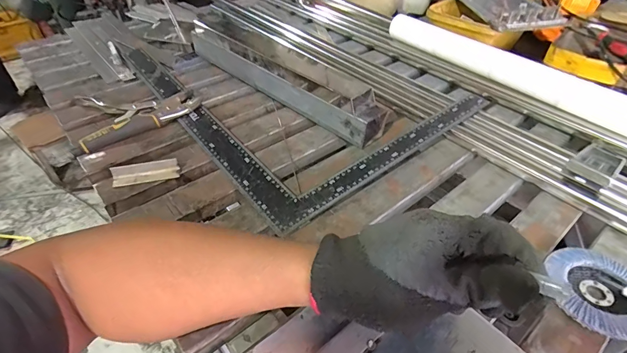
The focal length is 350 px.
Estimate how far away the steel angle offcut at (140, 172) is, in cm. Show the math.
Endpoints: (112, 177), (180, 167)
Physical size ~ 9.1 cm
Apparent size = sqrt((180 - 112)**2 + (177 - 167)**2) = 69 px
Depth = focal length * physical size / apparent size = 350 * 9.1 / 69 = 46.2 cm
